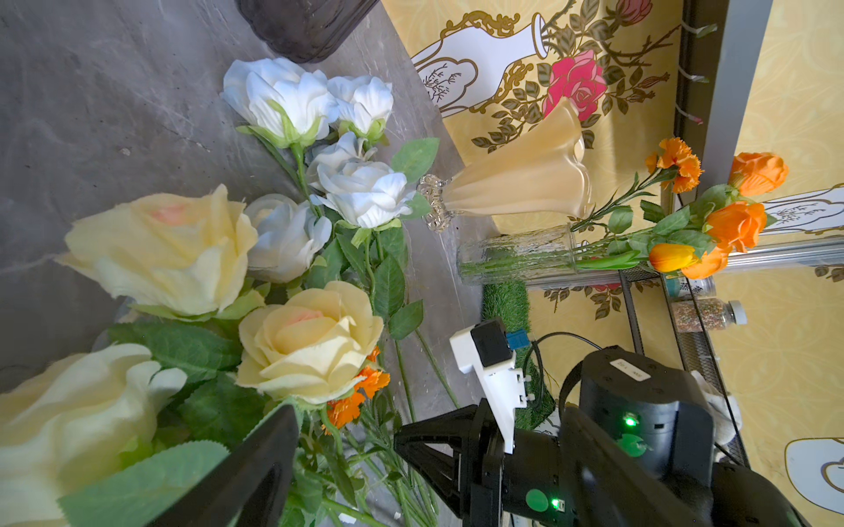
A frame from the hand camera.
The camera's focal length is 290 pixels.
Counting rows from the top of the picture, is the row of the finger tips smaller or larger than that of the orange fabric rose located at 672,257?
larger
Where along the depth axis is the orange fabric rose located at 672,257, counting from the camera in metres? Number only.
0.357
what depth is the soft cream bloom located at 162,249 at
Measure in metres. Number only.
0.122
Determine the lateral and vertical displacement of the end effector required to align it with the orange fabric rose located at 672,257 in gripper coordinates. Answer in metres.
0.301 right; 0.075 down
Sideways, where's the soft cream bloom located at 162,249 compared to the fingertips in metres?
0.108 left
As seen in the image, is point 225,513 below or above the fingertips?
below
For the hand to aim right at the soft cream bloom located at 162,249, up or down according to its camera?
up
